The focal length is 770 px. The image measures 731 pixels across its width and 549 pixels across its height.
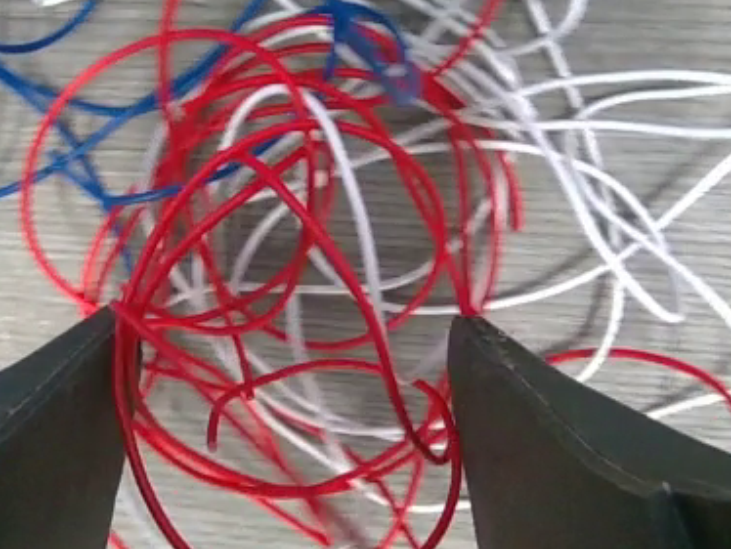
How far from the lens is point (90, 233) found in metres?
0.17

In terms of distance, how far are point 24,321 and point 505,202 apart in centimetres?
11.6

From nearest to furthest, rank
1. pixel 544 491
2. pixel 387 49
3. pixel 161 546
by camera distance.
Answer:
pixel 544 491 → pixel 387 49 → pixel 161 546

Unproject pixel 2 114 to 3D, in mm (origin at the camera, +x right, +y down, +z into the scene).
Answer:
(-83, -37, 168)

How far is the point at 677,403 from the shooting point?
18.1 centimetres

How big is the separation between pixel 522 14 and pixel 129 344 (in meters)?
0.10

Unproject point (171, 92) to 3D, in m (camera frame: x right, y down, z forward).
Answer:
(-0.043, -0.040, 0.164)

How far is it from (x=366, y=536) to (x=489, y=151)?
0.318ft

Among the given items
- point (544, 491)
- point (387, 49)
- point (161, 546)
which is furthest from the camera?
point (161, 546)

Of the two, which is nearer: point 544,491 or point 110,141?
point 544,491

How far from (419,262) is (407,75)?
0.04m

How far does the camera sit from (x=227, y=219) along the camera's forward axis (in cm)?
17.2

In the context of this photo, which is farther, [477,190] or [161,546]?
[161,546]

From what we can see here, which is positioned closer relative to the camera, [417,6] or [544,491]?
[544,491]

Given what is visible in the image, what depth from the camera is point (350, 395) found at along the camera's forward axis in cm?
18.2

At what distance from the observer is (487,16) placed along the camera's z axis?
0.16 metres

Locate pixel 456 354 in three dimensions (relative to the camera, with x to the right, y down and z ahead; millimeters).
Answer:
(15, 13, 132)

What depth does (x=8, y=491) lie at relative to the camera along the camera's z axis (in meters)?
0.08

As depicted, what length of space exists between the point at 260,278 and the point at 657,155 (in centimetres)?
9.1

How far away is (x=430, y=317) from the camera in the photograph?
0.581ft

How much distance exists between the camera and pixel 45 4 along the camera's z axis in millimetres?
162

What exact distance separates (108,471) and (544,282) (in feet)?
0.34

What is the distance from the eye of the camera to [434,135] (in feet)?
0.55
